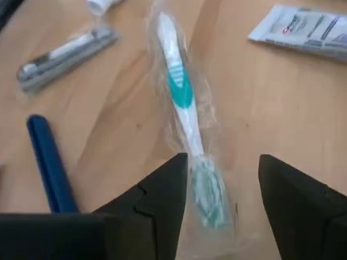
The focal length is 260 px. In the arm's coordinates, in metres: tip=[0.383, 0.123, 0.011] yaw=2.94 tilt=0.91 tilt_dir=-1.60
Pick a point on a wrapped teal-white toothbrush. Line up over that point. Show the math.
Wrapped teal-white toothbrush: pixel (182, 94)
Going straight down, the gripper lands at: (234, 177)
Gap right in the image ≈ -0.027 m
Gap up in the image ≈ 0.049 m
Image right, in the arm's axes = (cos(yaw), sin(yaw)) = (cos(2.94), sin(2.94)) = (-0.980, 0.200)
Image up, in the arm's axes = (-sin(yaw), cos(yaw)) = (-0.200, -0.980)
Move = gap right * image right + gap up * image up = -0.027 * (-0.980, 0.200) + 0.049 * (-0.200, -0.980) = (0.017, -0.053) m
Goal = tip + move = (0.383, 0.123) + (0.017, -0.053) = (0.400, 0.070) m
Distance to move = sqrt(0.017^2 + (-0.053)^2) = 0.056 m
Lined up already (within 0.02 m)? 0.056 >= 0.02, so no
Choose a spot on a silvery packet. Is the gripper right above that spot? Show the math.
Silvery packet: pixel (67, 54)
Going straight down, the gripper lands at: (234, 177)
Gap right in the image ≈ -0.117 m
Gap up in the image ≈ 0.097 m
Image right, in the arm's axes = (cos(yaw), sin(yaw)) = (cos(2.94), sin(2.94)) = (-0.980, 0.200)
Image up, in the arm's axes = (-sin(yaw), cos(yaw)) = (-0.200, -0.980)
Move = gap right * image right + gap up * image up = -0.117 * (-0.980, 0.200) + 0.097 * (-0.200, -0.980) = (0.095, -0.118) m
Goal = tip + move = (0.383, 0.123) + (0.095, -0.118) = (0.478, 0.005) m
Distance to move = sqrt(0.095^2 + (-0.118)^2) = 0.151 m
Lined up (within 0.02 m)? 0.151 >= 0.02, so no
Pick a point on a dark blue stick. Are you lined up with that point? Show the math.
Dark blue stick: pixel (52, 165)
Going straight down, the gripper lands at: (234, 177)
Gap right in the image ≈ -0.101 m
Gap up in the image ≈ 0.010 m
Image right, in the arm's axes = (cos(yaw), sin(yaw)) = (cos(2.94), sin(2.94)) = (-0.980, 0.200)
Image up, in the arm's axes = (-sin(yaw), cos(yaw)) = (-0.200, -0.980)
Move = gap right * image right + gap up * image up = -0.101 * (-0.980, 0.200) + 0.010 * (-0.200, -0.980) = (0.097, -0.030) m
Goal = tip + move = (0.383, 0.123) + (0.097, -0.030) = (0.480, 0.093) m
Distance to move = sqrt(0.097^2 + (-0.030)^2) = 0.102 m
Lined up (within 0.02 m)? 0.102 >= 0.02, so no
